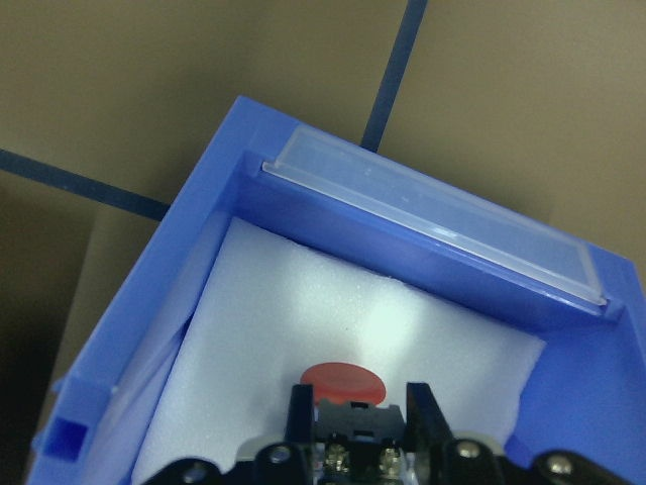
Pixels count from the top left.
The point at 528,250 sits 8 in from the camera.
The distance from the camera to the point at 27,280 is 10 in.
The range from the camera to the point at 361,98 is 10 in.
The estimated depth of the point at 514,430 from the camera is 10 in.
